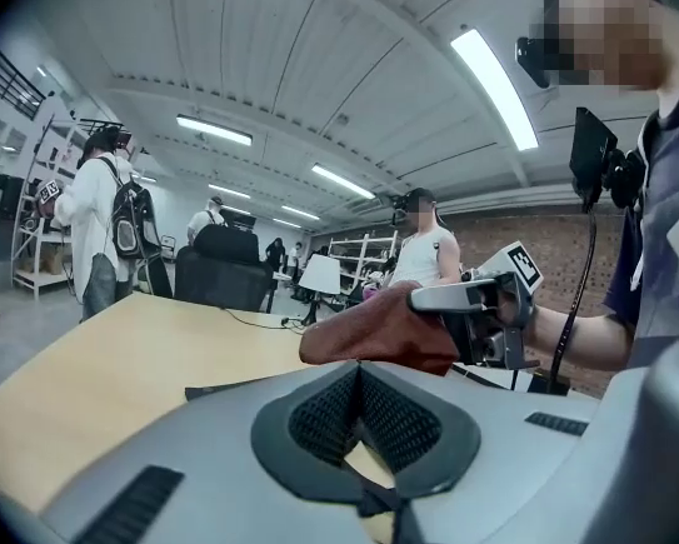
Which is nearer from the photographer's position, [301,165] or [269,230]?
[301,165]

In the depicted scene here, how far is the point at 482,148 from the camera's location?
1.680 m

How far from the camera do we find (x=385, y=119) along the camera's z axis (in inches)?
72.17

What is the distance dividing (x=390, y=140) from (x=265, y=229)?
4.272 m

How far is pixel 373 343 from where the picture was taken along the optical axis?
165 millimetres

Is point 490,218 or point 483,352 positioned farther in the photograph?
point 490,218

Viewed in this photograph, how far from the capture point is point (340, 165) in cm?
295.5

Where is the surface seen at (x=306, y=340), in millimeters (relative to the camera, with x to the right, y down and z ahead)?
(-31, 64, 169)

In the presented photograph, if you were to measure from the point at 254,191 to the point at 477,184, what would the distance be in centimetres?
546.9

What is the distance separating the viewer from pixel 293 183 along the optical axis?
4157 millimetres

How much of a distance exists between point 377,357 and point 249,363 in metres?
0.475

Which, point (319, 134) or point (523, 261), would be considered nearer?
point (523, 261)

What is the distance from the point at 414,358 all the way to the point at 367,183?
3725mm

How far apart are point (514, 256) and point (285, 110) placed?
116.26 inches

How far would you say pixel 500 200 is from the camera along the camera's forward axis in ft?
6.550

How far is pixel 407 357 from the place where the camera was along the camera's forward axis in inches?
6.44

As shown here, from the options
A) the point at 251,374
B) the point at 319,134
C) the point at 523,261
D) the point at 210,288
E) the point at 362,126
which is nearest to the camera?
the point at 523,261

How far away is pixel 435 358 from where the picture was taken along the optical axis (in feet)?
0.535

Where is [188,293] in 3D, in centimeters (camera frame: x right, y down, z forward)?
(-78.1, 11.0, 84.3)

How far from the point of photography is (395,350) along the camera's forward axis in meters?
0.163

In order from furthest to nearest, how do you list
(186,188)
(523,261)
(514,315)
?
(186,188)
(523,261)
(514,315)

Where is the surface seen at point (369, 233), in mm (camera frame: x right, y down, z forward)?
(752, -985, 4661)

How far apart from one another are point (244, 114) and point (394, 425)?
3145 millimetres
